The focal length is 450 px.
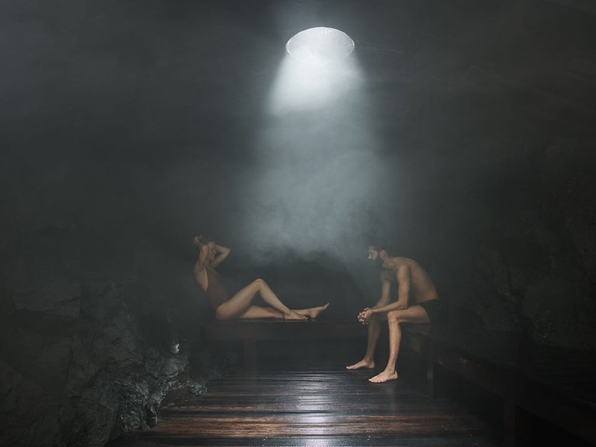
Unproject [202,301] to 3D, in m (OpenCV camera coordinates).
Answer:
(-1.35, 1.09, 6.41)

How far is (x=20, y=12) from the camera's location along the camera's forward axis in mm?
3092

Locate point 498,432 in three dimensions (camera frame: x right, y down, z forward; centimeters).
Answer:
(134, 140, 304)

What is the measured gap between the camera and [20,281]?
3758 mm

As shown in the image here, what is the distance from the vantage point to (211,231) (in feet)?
24.2

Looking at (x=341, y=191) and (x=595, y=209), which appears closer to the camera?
(x=595, y=209)

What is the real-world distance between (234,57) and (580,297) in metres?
3.94

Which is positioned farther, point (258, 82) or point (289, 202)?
point (289, 202)

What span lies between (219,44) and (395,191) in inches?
152

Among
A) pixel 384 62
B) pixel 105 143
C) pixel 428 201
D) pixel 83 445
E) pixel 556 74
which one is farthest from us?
pixel 428 201

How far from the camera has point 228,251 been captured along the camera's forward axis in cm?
642

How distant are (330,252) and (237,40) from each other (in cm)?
418

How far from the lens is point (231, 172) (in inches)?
279

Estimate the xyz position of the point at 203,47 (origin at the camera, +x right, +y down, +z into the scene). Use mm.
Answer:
(-783, -1467, 3787)

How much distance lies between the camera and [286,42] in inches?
149

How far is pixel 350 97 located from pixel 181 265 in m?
3.70

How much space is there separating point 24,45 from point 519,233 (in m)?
5.04

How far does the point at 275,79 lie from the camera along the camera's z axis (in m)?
4.54

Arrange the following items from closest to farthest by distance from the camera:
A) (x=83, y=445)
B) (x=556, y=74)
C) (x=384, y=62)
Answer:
(x=83, y=445) → (x=556, y=74) → (x=384, y=62)

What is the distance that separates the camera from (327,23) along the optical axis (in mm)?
3421

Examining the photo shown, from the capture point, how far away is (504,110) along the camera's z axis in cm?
441

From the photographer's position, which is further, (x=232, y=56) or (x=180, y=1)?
(x=232, y=56)

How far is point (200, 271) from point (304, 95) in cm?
261
